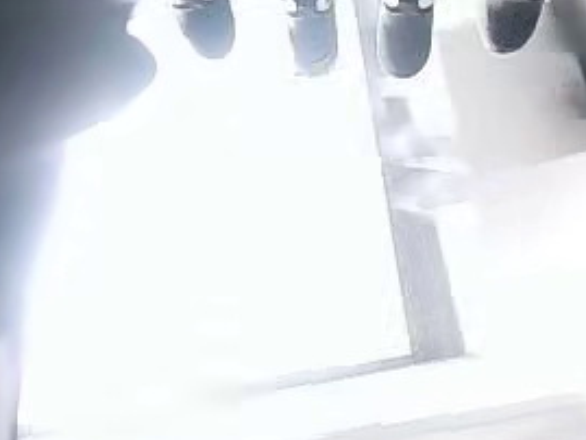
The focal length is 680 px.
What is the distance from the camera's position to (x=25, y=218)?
0.071 metres

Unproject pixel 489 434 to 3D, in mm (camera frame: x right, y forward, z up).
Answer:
(241, 854, -261)

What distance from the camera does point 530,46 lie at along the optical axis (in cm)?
66.9

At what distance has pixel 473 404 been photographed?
872 millimetres

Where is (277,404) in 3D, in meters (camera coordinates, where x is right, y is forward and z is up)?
(-0.019, 0.964, -0.247)

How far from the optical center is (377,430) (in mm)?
901

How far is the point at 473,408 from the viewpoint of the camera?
0.870m

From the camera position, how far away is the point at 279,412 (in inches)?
37.63

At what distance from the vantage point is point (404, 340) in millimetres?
1280

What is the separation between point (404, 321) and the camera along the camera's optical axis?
128.2 centimetres

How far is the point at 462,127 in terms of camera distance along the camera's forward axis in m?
0.659

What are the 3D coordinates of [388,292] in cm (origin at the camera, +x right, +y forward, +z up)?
(18.7, 134.3, -14.1)
